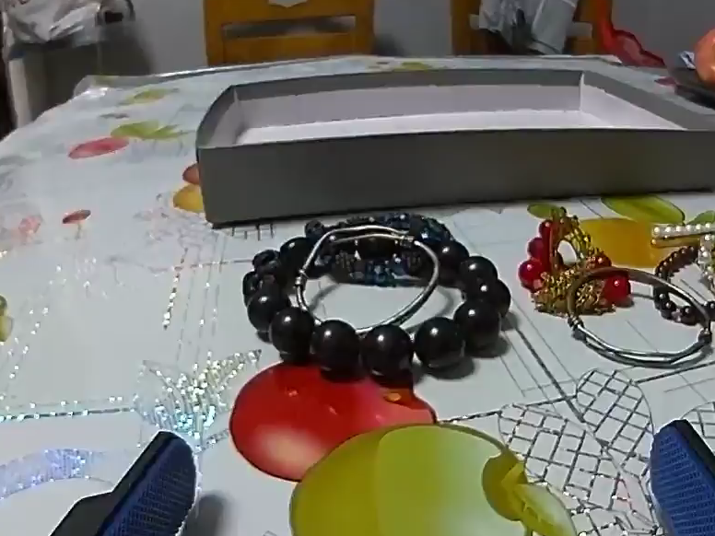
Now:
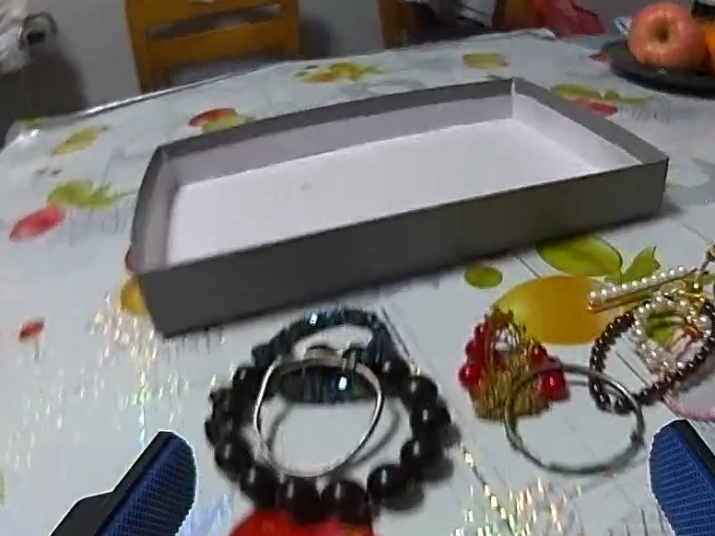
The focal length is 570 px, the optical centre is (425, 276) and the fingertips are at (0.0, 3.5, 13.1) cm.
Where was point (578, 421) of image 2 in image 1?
[641, 324]
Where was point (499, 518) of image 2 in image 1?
[558, 395]
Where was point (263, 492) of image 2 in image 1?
[296, 341]
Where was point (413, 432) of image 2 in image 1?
[468, 302]
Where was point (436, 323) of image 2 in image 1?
[496, 236]
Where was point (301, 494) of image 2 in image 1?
[339, 338]
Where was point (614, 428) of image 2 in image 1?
[680, 334]
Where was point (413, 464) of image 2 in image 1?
[465, 331]
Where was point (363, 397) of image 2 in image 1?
[416, 280]
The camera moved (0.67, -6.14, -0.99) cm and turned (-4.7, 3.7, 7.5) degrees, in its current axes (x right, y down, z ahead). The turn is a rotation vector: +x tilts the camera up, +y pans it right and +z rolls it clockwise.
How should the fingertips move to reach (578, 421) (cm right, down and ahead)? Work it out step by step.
In image 1: (641, 324)
Lens distortion: small
Without the rotation = (641, 324) rotated by (4.7, -3.7, -7.5) degrees = (601, 251)
Parallax in y = 251 - 421 = -170 px
Pixels from centre = 251 - 276 = -25 px
Depth = (focal length * move down - pixels from centre * move ahead) / parallax = (570 * (-6.14) - (-25) * (-0.99)) / (-170) = (-3499.8 - 24.75) / (-170) = -3524.55 / (-170) = 20.7 cm
Right of the camera ~ 5.8 cm
Down from the camera ~ 5.5 cm
Offset = (right, down, depth) - fingertips = (5.8, 5.5, 20.7) - (0.0, 3.5, 13.1) = (5.8, 2.0, 7.6) cm
Between the fingers? no
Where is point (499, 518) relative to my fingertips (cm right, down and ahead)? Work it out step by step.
In image 1: (558, 395)
Lens distortion: too large to triangulate
Estimated depth ~ 16.9 cm
Right of the camera ~ 2.4 cm
Down from the camera ~ 7.7 cm
Offset = (right, down, depth) - fingertips = (2.4, 7.7, 16.9) - (0.0, 3.5, 13.1) = (2.4, 4.2, 3.8) cm
Between the fingers? no
